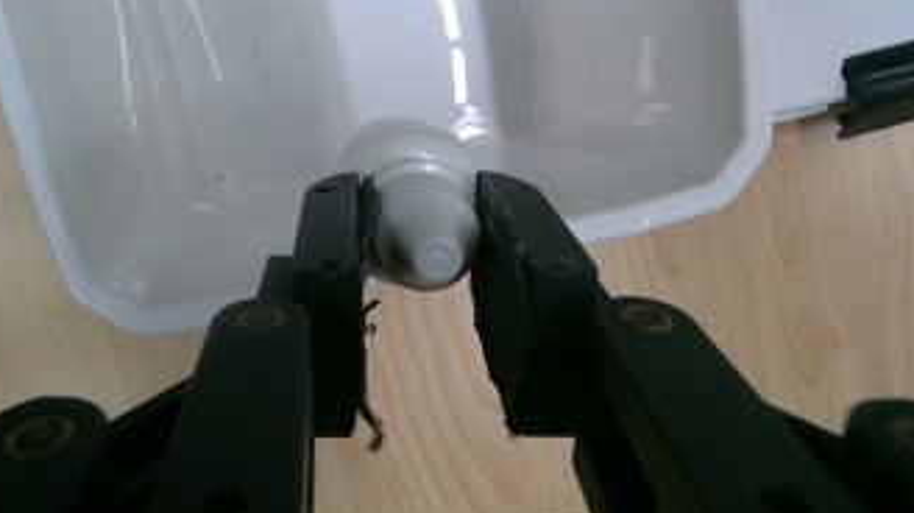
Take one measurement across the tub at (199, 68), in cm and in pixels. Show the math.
Physical span ≈ 17.8 cm
Edges: (1, 96), (762, 96)
Apparent span = 762 − 1 = 761 px
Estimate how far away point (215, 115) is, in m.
0.26
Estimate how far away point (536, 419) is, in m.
0.08
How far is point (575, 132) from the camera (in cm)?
24.3
